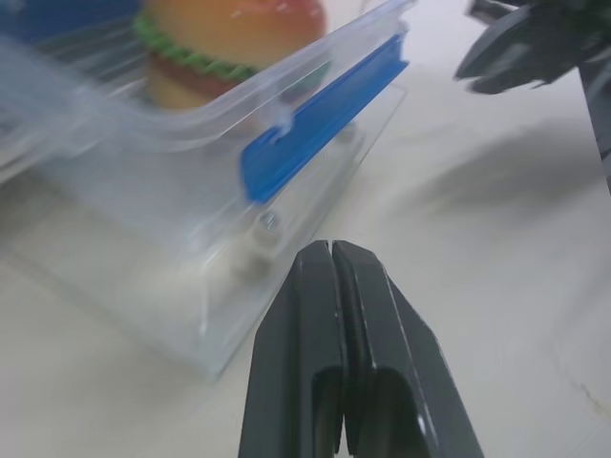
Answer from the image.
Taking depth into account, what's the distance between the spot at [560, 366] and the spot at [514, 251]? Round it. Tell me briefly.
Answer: ~0.06m
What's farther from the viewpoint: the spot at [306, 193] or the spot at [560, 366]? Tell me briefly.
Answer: The spot at [306, 193] is farther.
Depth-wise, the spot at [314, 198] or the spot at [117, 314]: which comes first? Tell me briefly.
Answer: The spot at [117, 314], I think.
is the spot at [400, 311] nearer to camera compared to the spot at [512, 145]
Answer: Yep
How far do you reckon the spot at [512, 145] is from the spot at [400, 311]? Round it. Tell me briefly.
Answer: roughly 0.26m
